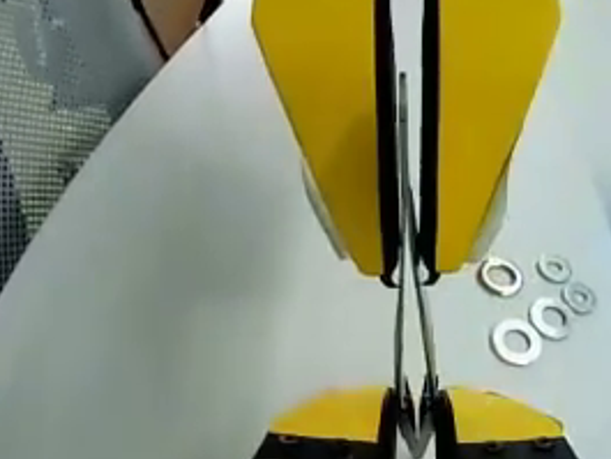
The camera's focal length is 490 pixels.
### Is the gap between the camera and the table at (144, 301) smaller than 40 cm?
yes

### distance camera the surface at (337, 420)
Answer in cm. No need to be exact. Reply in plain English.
Somewhere near 9 cm.

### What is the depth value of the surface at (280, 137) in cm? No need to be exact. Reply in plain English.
Roughly 25 cm.

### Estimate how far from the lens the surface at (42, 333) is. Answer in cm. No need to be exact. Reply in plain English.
It's about 16 cm away.

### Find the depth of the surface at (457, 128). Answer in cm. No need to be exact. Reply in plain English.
Estimated at 7 cm.

